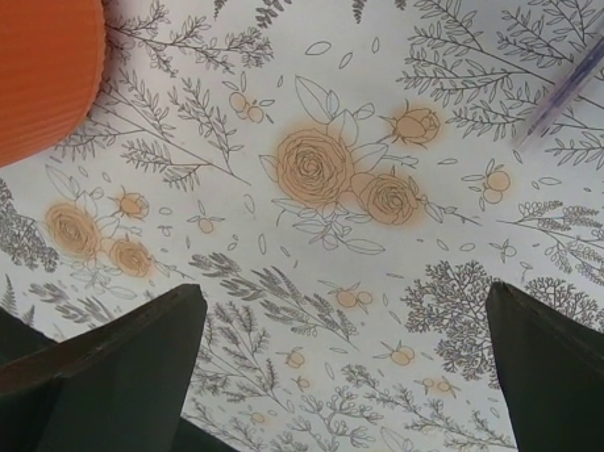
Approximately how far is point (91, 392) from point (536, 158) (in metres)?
0.20

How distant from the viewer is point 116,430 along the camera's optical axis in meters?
0.10

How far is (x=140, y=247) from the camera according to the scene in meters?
0.32

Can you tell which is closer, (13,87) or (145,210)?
(13,87)

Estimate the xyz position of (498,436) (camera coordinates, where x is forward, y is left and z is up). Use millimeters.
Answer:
(294, -116, -125)

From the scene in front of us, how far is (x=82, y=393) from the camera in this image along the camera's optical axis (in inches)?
3.39

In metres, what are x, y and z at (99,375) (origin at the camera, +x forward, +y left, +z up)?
(0.091, 0.034, -0.026)

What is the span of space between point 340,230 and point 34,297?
0.24 metres

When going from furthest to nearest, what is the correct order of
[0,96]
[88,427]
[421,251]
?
[421,251]
[0,96]
[88,427]

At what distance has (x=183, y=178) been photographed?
0.946 feet

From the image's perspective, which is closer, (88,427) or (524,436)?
(88,427)

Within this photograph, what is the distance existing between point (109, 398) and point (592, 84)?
0.662ft

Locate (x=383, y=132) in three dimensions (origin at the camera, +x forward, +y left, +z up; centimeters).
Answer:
(23.6, -3.8, 4.3)

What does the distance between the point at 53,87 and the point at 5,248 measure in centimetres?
19.2

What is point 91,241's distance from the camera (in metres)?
0.34

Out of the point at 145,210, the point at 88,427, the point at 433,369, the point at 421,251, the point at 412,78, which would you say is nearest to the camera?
the point at 88,427

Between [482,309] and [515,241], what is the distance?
43 millimetres

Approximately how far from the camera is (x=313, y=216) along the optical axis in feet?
0.89

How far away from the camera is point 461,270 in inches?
9.99

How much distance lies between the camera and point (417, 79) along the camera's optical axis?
220 millimetres

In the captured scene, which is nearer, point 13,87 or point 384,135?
point 13,87

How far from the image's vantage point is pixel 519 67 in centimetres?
20.3

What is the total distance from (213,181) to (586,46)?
0.615 feet
